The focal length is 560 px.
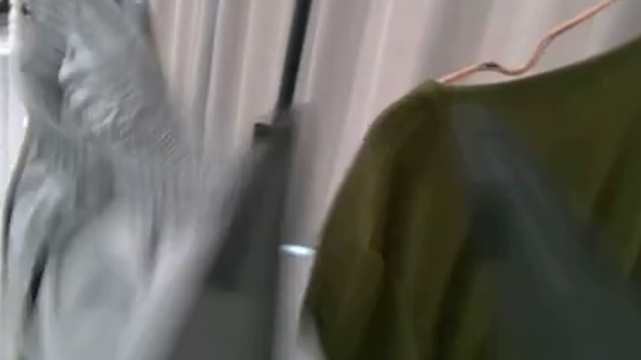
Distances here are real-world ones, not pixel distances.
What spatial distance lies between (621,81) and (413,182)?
0.622ft

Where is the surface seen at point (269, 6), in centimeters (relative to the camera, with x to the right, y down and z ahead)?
(-16.5, -57.5, 179.2)

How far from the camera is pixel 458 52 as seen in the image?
1.318 meters

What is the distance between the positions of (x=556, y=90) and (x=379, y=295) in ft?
0.814

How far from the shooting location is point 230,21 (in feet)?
6.504

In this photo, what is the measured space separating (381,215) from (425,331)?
0.123 metres

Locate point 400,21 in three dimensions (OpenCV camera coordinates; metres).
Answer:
(0.213, -0.422, 1.437)

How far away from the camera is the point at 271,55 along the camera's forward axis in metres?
1.810

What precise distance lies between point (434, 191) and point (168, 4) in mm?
2139

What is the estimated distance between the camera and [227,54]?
201.7 cm

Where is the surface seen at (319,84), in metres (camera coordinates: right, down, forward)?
(-0.001, -0.302, 1.732)

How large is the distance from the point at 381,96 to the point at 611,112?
110.8 cm

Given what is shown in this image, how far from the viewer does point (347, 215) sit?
52.7 centimetres

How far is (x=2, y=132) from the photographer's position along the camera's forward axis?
89.65 inches

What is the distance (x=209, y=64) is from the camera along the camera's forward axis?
2.106 metres

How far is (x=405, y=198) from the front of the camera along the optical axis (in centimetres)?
50.8

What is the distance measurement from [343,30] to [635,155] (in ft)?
4.154

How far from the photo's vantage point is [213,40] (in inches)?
81.78
